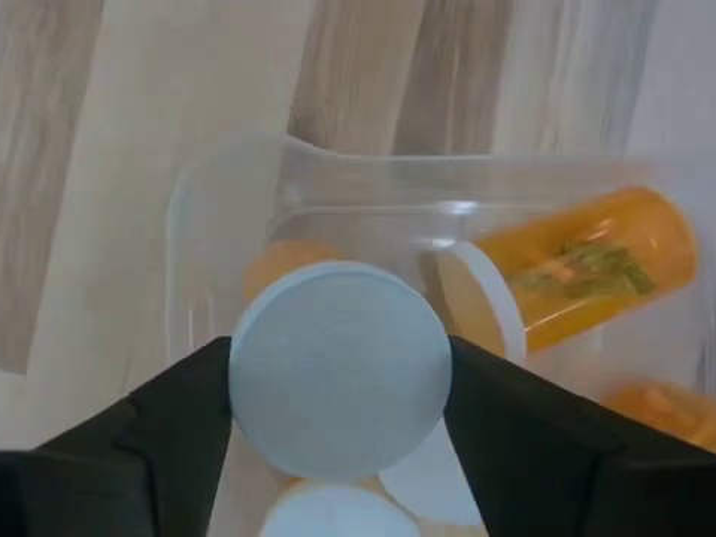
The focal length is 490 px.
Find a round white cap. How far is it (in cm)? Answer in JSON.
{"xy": [340, 351], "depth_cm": 9.7}
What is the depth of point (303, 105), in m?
0.196
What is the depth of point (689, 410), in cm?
17.4
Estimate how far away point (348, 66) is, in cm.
19.5
